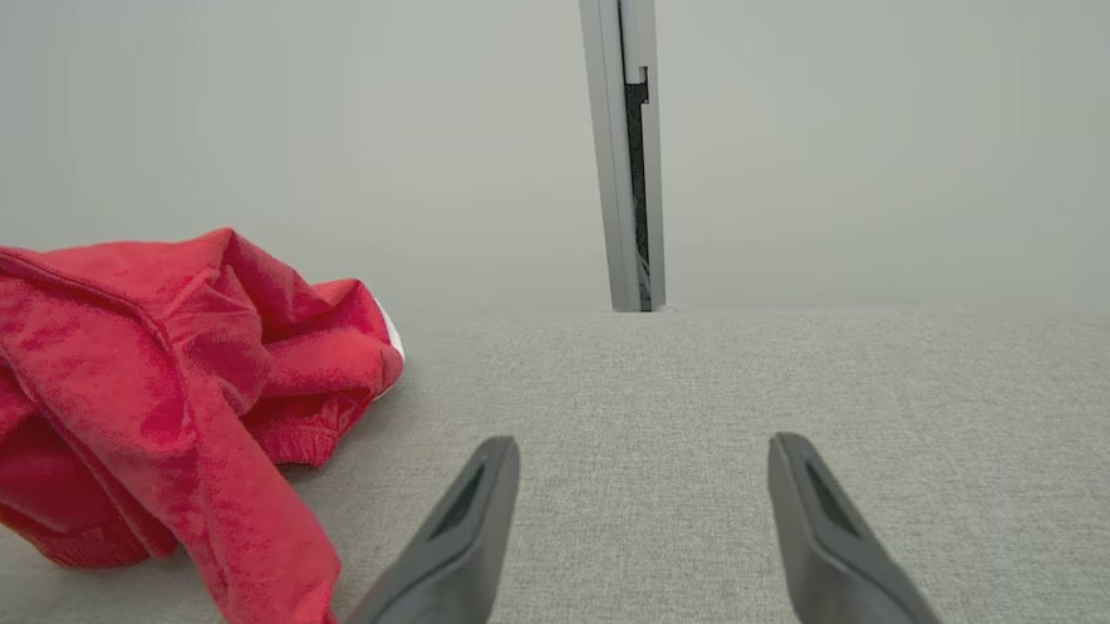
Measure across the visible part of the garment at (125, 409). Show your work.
Actual size ≈ 13.9 cm
Opposite edges: (42, 551), (231, 231)
Size in the image = √((231 − 42)² + (551 − 231)²) = 372 px
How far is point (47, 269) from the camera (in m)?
0.18
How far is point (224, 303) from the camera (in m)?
0.21
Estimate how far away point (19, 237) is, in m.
0.75
